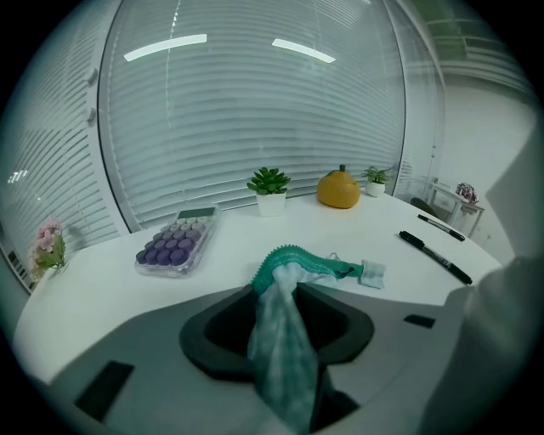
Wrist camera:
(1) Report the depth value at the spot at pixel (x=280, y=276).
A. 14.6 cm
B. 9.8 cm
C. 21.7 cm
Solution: B
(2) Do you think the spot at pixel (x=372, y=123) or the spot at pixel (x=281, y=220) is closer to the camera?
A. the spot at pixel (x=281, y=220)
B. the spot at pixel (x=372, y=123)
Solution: A
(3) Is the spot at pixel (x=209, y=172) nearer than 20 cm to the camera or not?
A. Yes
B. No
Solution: B
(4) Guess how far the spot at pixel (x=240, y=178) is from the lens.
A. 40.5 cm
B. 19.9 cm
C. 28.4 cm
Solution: C
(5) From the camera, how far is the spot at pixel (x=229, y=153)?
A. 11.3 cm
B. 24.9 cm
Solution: B
